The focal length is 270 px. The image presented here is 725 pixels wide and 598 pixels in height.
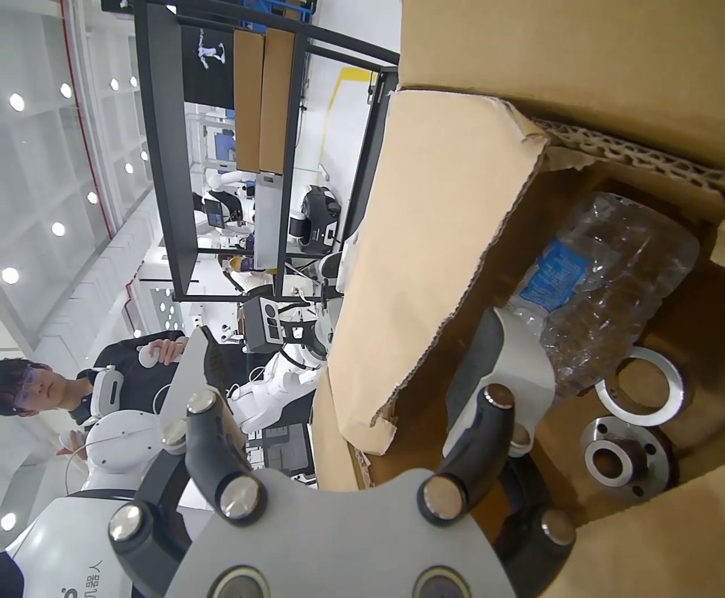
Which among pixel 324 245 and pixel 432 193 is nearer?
pixel 432 193

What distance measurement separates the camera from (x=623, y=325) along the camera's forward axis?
155 mm

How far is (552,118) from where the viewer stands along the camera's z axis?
0.08 m

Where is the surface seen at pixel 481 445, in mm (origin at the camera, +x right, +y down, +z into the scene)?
(28, 35, 63)

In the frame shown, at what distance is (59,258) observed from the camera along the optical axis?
377.5 cm

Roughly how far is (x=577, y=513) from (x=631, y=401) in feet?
0.33

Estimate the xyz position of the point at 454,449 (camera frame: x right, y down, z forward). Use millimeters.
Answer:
(23, 38, 66)

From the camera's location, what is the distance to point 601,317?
158 millimetres

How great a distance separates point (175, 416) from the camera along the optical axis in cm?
7.9

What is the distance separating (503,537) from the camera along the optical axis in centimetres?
6.9

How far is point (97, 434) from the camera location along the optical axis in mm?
429

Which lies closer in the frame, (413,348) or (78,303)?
(413,348)

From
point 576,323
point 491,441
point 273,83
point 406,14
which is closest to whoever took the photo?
point 491,441

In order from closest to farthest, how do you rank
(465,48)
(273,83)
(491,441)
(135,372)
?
(491,441)
(465,48)
(273,83)
(135,372)

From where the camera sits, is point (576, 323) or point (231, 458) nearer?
point (231, 458)

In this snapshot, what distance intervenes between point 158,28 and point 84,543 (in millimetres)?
950

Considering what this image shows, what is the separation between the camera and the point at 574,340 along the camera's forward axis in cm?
17.0

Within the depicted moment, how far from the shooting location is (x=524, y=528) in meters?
0.07

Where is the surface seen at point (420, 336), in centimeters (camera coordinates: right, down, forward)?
(2.6, 1.8, 12.0)

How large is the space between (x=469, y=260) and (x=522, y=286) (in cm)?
12.4

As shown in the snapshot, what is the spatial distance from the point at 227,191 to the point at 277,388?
2106mm

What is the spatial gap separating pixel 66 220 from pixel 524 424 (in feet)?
19.88

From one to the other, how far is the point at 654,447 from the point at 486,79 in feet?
0.75
